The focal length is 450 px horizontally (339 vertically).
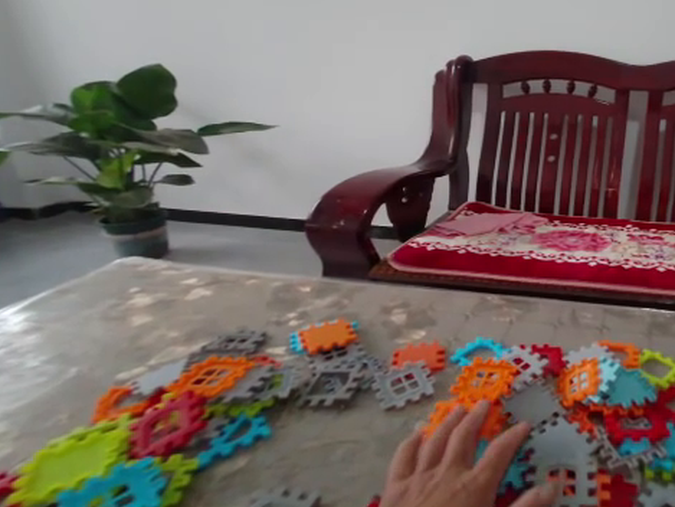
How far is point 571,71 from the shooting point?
1100 mm

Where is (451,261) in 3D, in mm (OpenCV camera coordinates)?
(218, 38, 1016)

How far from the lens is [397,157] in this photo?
1642mm

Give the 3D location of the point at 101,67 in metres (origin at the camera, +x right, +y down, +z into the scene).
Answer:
(-0.756, -0.848, 1.943)

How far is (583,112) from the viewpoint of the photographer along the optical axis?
1.14 metres

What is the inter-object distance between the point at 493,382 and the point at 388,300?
0.803 ft

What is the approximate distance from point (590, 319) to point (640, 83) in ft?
3.26

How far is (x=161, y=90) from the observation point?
183.7 cm

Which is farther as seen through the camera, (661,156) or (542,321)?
(661,156)

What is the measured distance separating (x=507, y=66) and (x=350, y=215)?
77.0 cm

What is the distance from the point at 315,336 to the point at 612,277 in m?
0.55

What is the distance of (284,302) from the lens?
0.76 m

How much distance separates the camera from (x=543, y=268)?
2.982 ft

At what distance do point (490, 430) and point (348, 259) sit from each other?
66.2 centimetres

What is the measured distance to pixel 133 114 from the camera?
203.5 cm

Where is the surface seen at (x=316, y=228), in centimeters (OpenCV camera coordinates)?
(-4.2, -6.7, 106.9)

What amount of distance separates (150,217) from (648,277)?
190.6 centimetres

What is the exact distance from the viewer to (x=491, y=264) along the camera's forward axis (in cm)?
97.0

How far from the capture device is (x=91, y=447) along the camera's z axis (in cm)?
56.5
